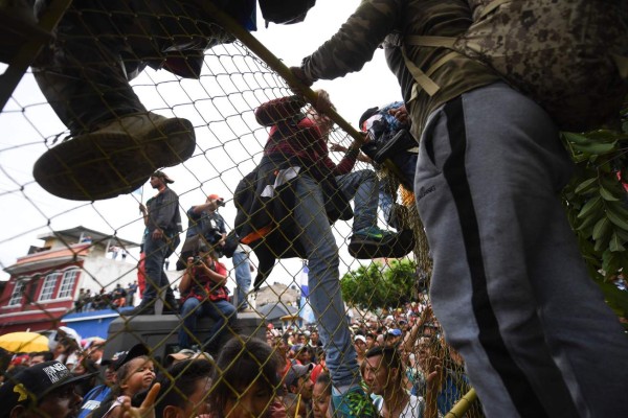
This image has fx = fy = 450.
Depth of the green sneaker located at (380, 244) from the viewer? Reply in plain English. I'd say 172.0 centimetres.
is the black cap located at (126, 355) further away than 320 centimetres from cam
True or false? false
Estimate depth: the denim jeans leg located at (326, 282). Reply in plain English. Depth: 154.8 centimetres.
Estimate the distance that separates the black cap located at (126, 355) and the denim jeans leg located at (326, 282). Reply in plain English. Looks like 121.1 centimetres.
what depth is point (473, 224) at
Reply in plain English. About 89.3 centimetres.
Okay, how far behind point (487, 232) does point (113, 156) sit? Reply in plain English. About 18.3 centimetres further away.
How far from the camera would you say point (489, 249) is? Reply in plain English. The camera is 86.8 centimetres from point (489, 249).
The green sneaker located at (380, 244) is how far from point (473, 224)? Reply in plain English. I'd say 83.6 centimetres.
